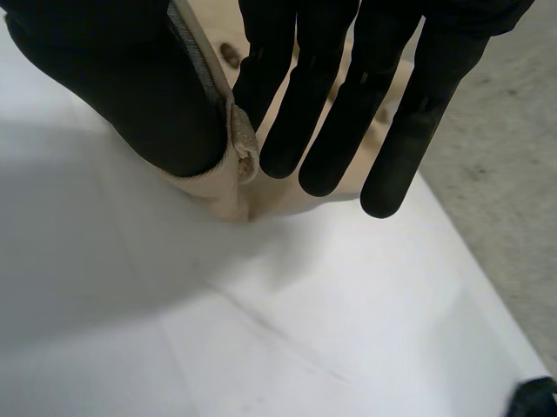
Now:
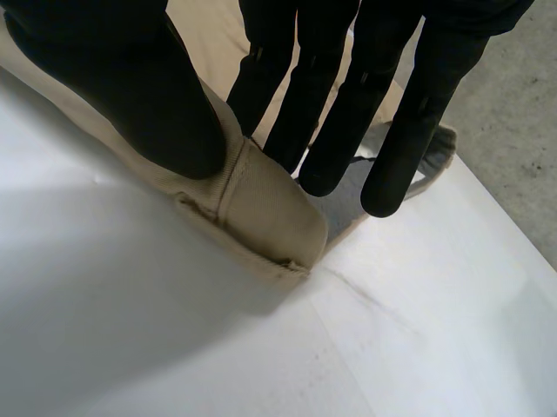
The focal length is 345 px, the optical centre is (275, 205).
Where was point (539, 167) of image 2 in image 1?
[481, 170]
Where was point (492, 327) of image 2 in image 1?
[425, 350]
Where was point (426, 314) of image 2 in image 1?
[349, 343]
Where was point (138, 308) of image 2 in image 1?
out of view
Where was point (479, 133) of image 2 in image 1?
hidden
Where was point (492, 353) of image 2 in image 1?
[423, 385]
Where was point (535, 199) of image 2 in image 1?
[475, 202]
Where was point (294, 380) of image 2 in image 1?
out of view
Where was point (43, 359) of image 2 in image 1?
out of view
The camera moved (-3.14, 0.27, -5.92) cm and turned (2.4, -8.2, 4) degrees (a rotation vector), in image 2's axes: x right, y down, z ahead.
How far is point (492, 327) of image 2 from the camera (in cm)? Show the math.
In image 1: (425, 350)
Lens distortion: small
Corrected for the turn = (425, 350) rotated by (-2.4, 8.2, -4) degrees = (503, 366)
Shift in y = 366 - 327 = 39 px
Pixels from centre = 366 - 205 = 161 px
Depth = (focal length · move down - pixels from centre · move ahead) / shift = (345 · 0.27 - 161 · (-5.92)) / 39 = (93.15 - (-953.12)) / 39 = 1046.27 / 39 = 26.8 cm
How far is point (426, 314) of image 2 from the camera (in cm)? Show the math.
In image 1: (349, 343)
Lens distortion: small
Corrected for the turn = (349, 343) rotated by (-2.4, 8.2, -4) degrees = (415, 359)
Shift in y = 359 - 314 = 45 px
Pixels from centre = 359 - 205 = 154 px
Depth = (focal length · move down - pixels from centre · move ahead) / shift = (345 · 0.27 - 154 · (-5.92)) / 45 = (93.15 - (-911.68)) / 45 = 1004.83 / 45 = 22.3 cm
